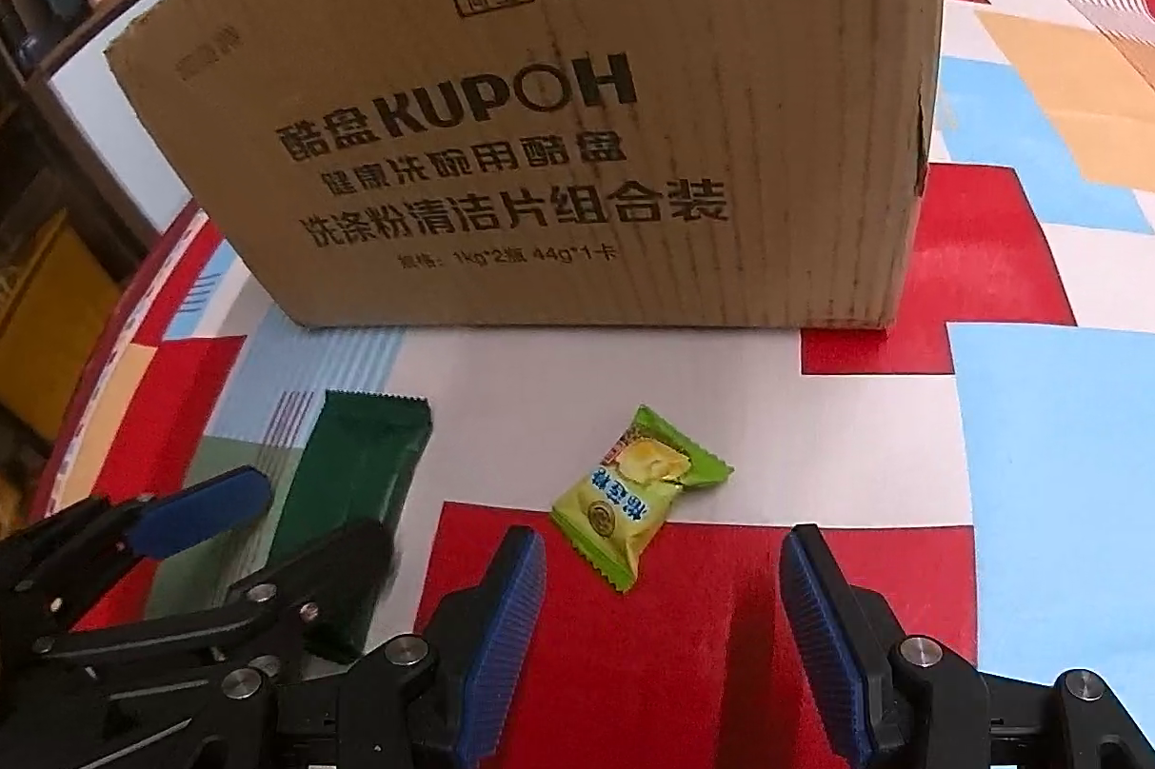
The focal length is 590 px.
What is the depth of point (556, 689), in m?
0.13
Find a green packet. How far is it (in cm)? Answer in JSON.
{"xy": [613, 513], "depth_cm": 14.5}
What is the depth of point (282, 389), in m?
0.21
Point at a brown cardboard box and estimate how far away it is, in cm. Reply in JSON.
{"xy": [603, 49], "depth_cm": 10.3}
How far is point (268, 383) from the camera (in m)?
0.21
